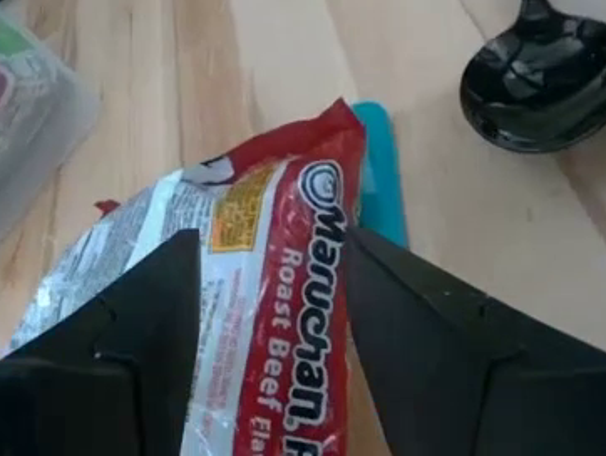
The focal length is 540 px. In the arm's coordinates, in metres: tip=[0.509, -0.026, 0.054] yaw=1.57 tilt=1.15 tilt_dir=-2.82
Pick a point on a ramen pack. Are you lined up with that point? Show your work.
Ramen pack: at (251, 297)
Spot straight below the gripper: (392, 342)
Error right in the picture: about -0.019 m
Error up in the picture: about 0.003 m
Picture right, in the arm's axes = (cos(yaw), sin(yaw)) = (cos(1.57), sin(1.57)) = (0.001, 1.000)
Picture up, in the arm's axes = (-sin(yaw), cos(yaw)) = (-1.000, 0.001)
Move = error right * picture right + error up * picture up = -0.019 * (0.001, 1.000) + 0.003 * (-1.000, 0.001) = (-0.003, -0.019) m
New position = tip + move = (0.509, -0.026) + (-0.003, -0.019) = (0.506, -0.045) m
Distance to move = sqrt((-0.003)^2 + (-0.019)^2) = 0.019 m
Lined up (within 0.02 m)? 0.019 < 0.02, so yes
